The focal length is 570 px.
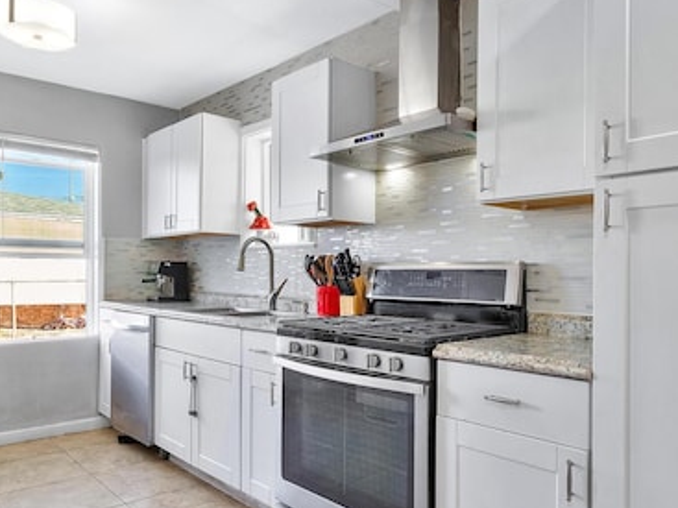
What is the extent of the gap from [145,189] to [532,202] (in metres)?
3.04

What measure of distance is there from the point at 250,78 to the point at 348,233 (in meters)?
1.45

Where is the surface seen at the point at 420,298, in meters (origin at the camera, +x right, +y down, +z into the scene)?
(0.36, 0.20, 2.60)

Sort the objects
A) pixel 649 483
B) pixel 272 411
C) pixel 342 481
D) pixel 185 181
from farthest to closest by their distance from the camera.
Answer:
pixel 185 181, pixel 272 411, pixel 342 481, pixel 649 483

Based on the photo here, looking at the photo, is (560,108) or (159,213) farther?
(159,213)

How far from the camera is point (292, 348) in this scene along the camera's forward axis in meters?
2.24

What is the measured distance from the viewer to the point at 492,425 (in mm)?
1684

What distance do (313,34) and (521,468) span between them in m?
2.46

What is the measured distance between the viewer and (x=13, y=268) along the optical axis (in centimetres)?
366

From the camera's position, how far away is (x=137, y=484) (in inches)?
114

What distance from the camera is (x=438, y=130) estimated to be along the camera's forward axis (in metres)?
2.18

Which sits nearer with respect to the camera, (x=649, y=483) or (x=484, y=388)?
(x=649, y=483)

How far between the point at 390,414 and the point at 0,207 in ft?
10.1

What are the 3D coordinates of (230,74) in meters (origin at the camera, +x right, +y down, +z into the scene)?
(-0.73, -1.18, 3.77)

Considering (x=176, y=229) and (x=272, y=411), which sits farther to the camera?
(x=176, y=229)

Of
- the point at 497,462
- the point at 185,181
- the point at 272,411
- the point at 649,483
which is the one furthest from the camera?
the point at 185,181

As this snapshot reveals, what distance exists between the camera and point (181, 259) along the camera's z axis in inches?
173

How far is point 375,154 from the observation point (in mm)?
2572

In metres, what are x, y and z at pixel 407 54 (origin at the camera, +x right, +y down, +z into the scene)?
(0.28, -0.84, 2.49)

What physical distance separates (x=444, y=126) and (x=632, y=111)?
744 millimetres

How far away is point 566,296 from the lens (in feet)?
7.22

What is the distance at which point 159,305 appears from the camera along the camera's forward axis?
3.64 m

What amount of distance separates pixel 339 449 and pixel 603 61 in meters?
1.48
